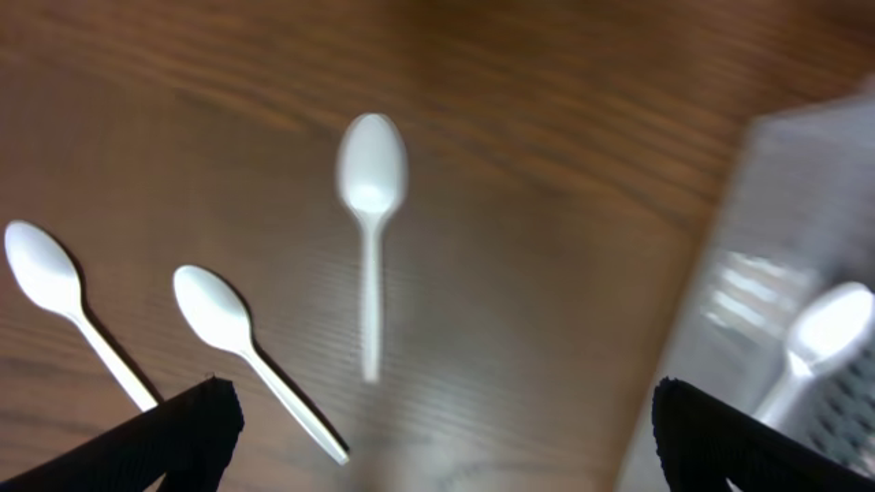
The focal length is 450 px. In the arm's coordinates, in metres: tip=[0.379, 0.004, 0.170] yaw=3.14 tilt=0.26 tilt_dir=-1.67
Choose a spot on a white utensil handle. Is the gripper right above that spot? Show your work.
White utensil handle: pixel (295, 407)
Spot straight below the gripper: (431, 242)
Offset right in the picture ≈ -0.091 m
Offset up in the picture ≈ -0.115 m
Picture right, in the arm's axes = (cos(yaw), sin(yaw)) = (cos(3.14), sin(3.14)) = (-1.000, 0.002)
Picture up, in the arm's axes = (-sin(yaw), cos(yaw)) = (-0.002, -1.000)
Move = offset right · picture right + offset up · picture up = -0.091 · (-1.000, 0.002) + (-0.115) · (-0.002, -1.000) = (0.091, 0.115) m
Goal = tip + move = (0.379, 0.004) + (0.091, 0.115) = (0.470, 0.119) m
Distance to move = √(0.091² + 0.115²) = 0.147 m
Lined up (within 0.02 m)? 0.147 ≥ 0.02, so no
